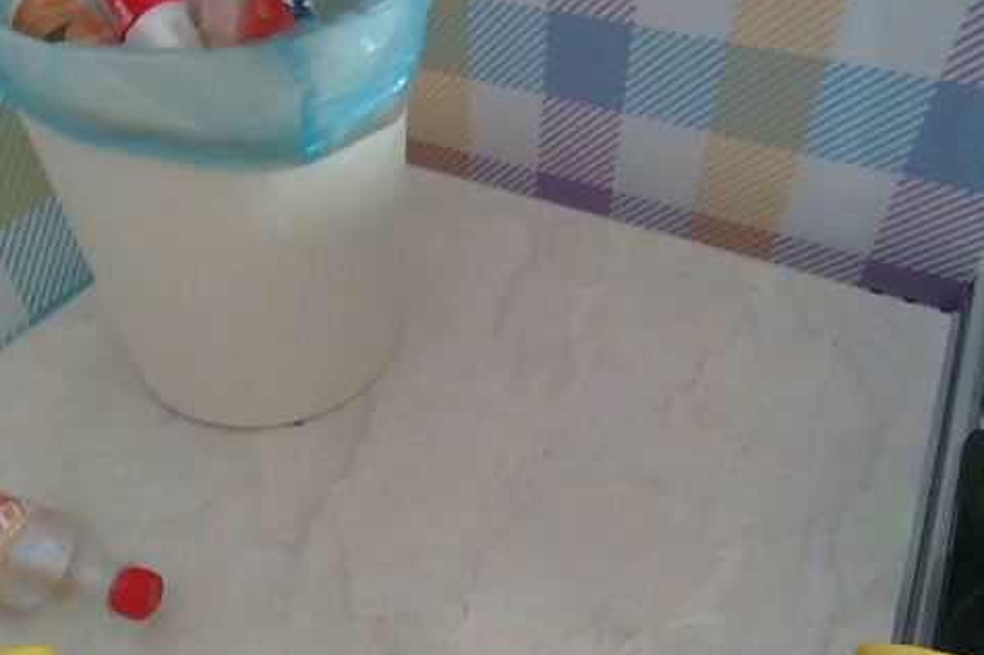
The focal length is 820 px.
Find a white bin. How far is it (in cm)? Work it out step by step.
Location: (249, 287)
Edge pixels: (95, 271), (401, 270)
Span in pixels = √((401 - 95)² + (271 - 270)²) = 306 px
True span ≈ 21.1 cm
Depth = focal length · true span / span in pixels = 820 · 21.1 / 306 = 56.5 cm
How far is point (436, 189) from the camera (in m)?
0.857
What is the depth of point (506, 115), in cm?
88.6
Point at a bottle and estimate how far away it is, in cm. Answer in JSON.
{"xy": [19, 554], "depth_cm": 48.3}
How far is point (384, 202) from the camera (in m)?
0.542
